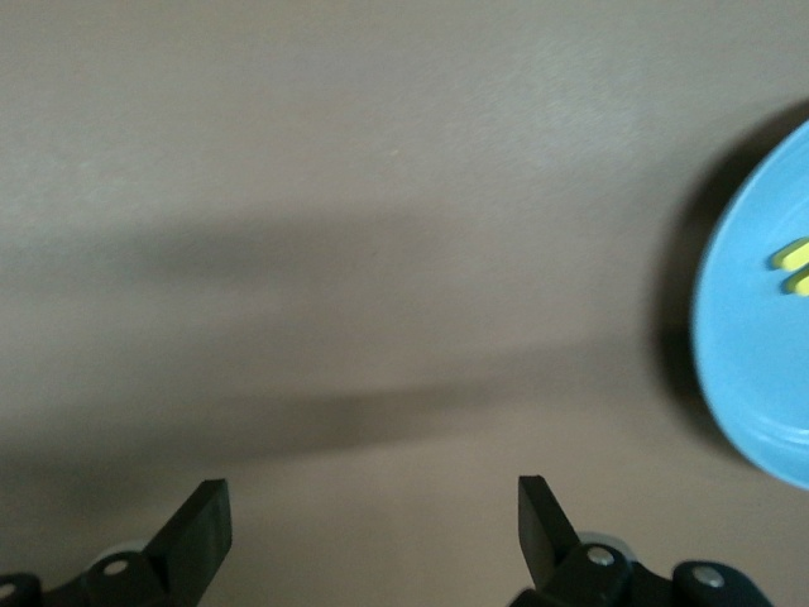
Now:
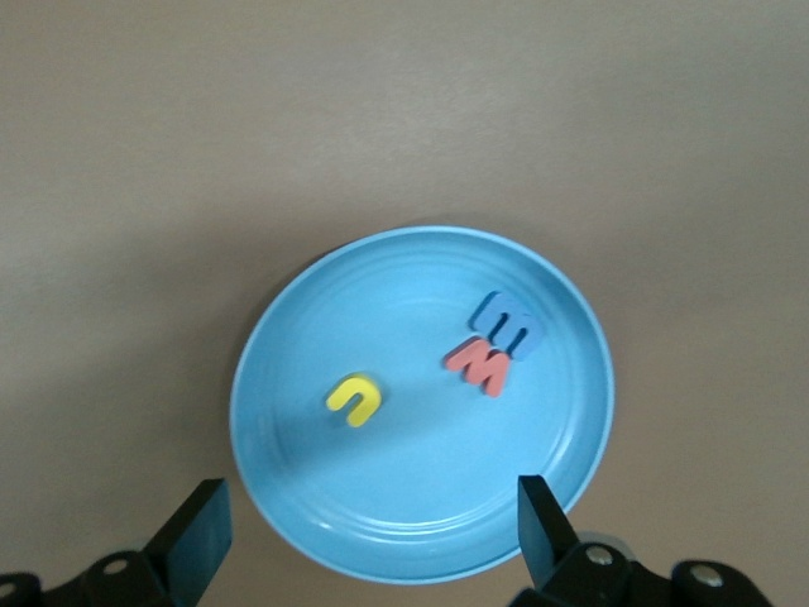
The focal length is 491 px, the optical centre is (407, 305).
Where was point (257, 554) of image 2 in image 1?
[621, 421]
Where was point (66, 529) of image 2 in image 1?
[447, 340]
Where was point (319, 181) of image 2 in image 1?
out of view
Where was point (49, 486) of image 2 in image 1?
[450, 287]
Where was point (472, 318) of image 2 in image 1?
out of view
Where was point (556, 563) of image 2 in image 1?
on the gripper
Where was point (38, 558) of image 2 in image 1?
[409, 365]
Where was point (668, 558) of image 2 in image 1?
out of view
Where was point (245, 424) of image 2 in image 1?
[712, 256]
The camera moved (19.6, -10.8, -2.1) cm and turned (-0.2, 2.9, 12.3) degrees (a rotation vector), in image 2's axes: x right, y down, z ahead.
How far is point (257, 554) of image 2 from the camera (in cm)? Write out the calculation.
Match in image 1: (621, 421)
Lens distortion: small
Corrected for the turn = (621, 421) rotated by (0.2, -2.9, -12.3) degrees = (611, 372)
Parallax in x = 611 − 257 = 354 px
Pixels from centre = 611 − 407 = 204 px
Depth = (focal length × move right − pixels from centre × move ahead) / parallax = (491 × 19.6 − 204 × (-2.1)) / 354 = (9623.6 − (-428.4)) / 354 = 10052 / 354 = 28.4 cm
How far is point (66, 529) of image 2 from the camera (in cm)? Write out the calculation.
Match in image 1: (447, 340)
Lens distortion: small
Corrected for the turn = (447, 340) rotated by (0.2, -2.9, -12.3) degrees = (429, 332)
Parallax in x = 429 − 66 = 363 px
Pixels from centre = 429 − 407 = 22 px
Depth = (focal length × move right − pixels from centre × move ahead) / parallax = (491 × 19.6 − 22 × (-2.1)) / 363 = (9623.6 − (-46.2)) / 363 = 9669.8 / 363 = 26.6 cm
